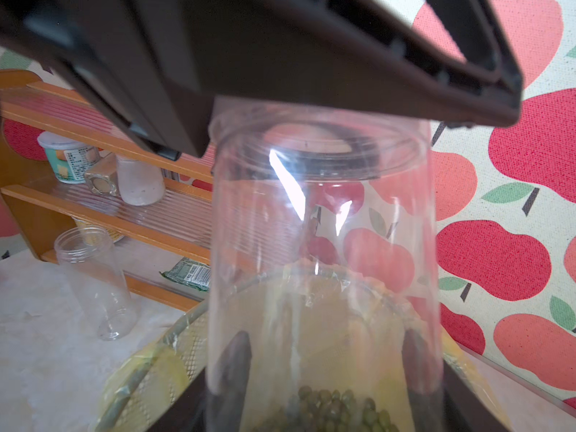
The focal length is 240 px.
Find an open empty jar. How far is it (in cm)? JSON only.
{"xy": [94, 279], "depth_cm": 33.9}
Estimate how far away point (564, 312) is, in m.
0.433
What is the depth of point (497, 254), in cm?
44.6
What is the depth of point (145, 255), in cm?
51.2
